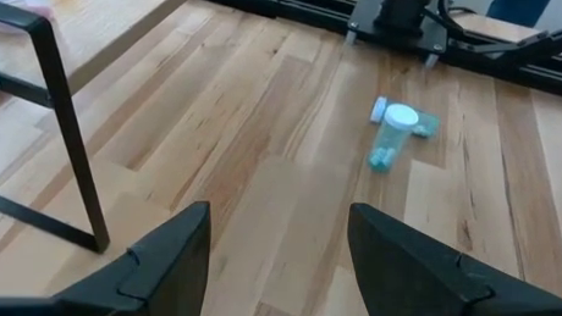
fingertip-to-green bottle at x=394, y=137 distance: 26.0 cm
